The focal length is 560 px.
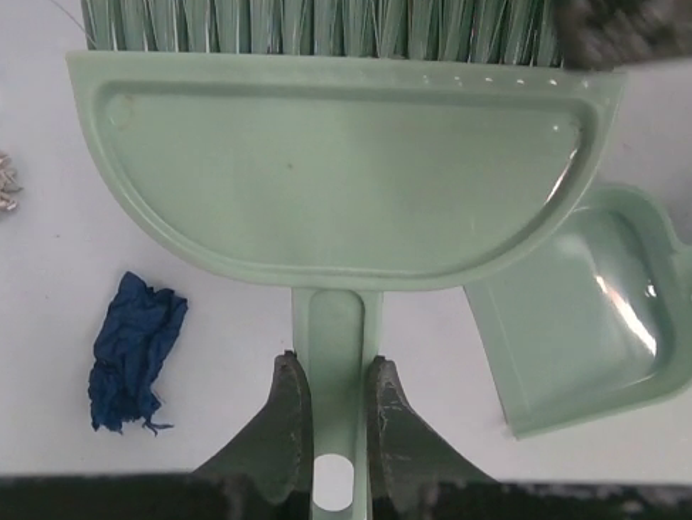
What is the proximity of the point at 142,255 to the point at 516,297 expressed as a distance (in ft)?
0.90

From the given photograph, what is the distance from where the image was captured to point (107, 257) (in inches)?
16.74

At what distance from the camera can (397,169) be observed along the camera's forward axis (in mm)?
120

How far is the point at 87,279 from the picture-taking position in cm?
42.5

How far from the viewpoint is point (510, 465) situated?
35.3 cm

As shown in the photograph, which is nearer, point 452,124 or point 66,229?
point 452,124

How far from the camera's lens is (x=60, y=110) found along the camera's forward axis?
45.1 cm

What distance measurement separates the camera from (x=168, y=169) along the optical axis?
0.402 ft

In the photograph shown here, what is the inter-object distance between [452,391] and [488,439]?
3.9cm

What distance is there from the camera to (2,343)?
430mm

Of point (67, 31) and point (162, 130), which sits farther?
point (67, 31)

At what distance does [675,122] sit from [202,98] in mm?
357

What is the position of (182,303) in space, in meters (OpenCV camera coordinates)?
(-0.119, 0.032, 0.403)

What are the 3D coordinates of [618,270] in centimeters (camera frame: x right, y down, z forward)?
(17.8, 0.7, 36.0)

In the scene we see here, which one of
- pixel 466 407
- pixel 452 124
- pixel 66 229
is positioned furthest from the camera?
pixel 66 229

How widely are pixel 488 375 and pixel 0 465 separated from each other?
1.220 ft

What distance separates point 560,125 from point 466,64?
0.079 feet

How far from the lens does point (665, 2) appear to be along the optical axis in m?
0.07

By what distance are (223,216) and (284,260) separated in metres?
0.02

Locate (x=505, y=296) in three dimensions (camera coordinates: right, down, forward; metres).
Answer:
(0.107, 0.025, 0.370)

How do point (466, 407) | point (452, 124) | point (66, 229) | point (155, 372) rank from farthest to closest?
point (66, 229), point (155, 372), point (466, 407), point (452, 124)

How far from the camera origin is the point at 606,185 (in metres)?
0.37
